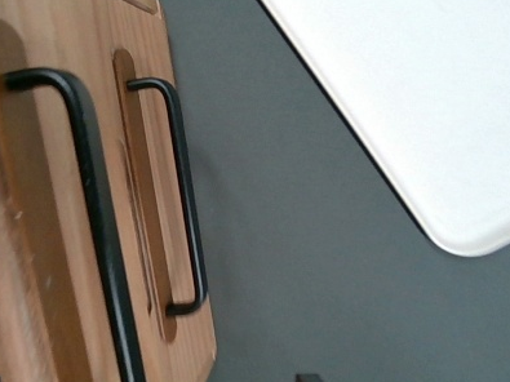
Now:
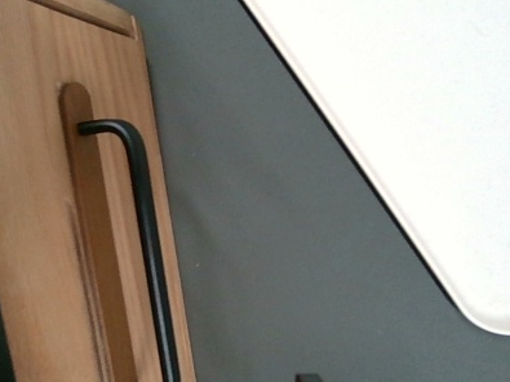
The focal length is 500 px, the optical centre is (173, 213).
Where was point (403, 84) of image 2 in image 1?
[381, 52]
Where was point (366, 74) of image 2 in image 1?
[351, 44]
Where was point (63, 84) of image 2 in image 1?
[115, 50]
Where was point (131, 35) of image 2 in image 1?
[156, 14]
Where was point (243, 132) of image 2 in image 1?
[250, 95]
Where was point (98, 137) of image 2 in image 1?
[140, 93]
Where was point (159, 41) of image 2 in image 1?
[179, 20]
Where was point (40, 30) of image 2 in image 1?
[99, 7]
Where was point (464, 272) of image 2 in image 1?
[432, 207]
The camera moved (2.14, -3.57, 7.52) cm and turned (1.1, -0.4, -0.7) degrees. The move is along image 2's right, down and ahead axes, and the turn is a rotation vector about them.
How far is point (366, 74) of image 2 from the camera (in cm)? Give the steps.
In image 1: (351, 44)
Lens distortion: small
With the camera's turn undone = (351, 44) rotated by (-1.1, 0.4, 0.7) degrees = (356, 56)
Disparity in y = 56 - 74 = -18 px
Pixels from centre = 56 - 213 = -157 px
Depth = (focal length * move down - pixels from centre * move ahead) / disparity = (500 * (-3.57) - (-157) * 7.52) / (-18) = (-1785 - (-1180.64)) / (-18) = -604.36 / (-18) = 33.6 cm
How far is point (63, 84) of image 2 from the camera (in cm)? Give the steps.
In image 1: (115, 50)
Lens distortion: small
With the camera's turn undone = (115, 50) rotated by (-1.1, 0.4, 0.7) degrees = (121, 60)
Disparity in x = 121 - 63 = 58 px
Pixels from centre = 121 - 173 = -52 px
Depth = (focal length * move right - pixels from centre * move ahead) / disparity = (500 * 2.14 - (-52) * 7.52) / 58 = (1070 - (-391.04)) / 58 = 1461.04 / 58 = 25.2 cm
